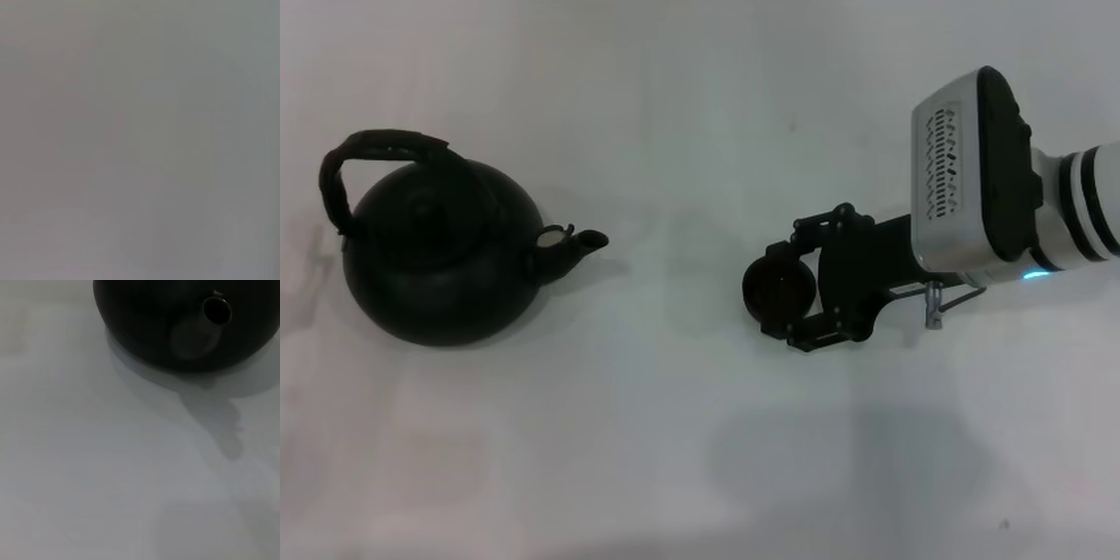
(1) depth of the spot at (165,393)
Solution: 28.2 centimeters
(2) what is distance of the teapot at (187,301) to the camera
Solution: 23.9 centimeters
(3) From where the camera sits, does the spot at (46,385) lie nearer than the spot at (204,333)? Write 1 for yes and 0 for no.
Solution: 0
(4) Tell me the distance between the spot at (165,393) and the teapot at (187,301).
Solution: 6.4 centimeters
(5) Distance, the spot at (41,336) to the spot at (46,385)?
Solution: 4.9 centimeters
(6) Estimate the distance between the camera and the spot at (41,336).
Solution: 30.5 centimeters
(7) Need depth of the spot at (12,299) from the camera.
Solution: 33.0 centimeters
